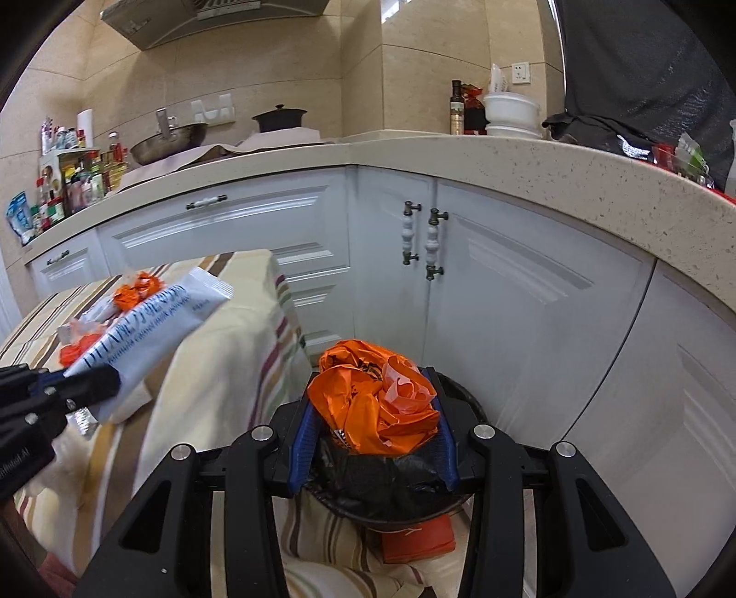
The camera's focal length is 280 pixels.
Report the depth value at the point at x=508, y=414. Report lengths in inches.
13.8 inches.

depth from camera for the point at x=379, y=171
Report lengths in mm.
583 millimetres.

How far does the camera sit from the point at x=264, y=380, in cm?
27.7 centimetres.

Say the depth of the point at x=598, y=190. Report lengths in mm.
147 millimetres.

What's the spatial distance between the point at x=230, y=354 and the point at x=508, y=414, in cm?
35.9 centimetres.

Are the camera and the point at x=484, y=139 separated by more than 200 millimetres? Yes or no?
Yes.

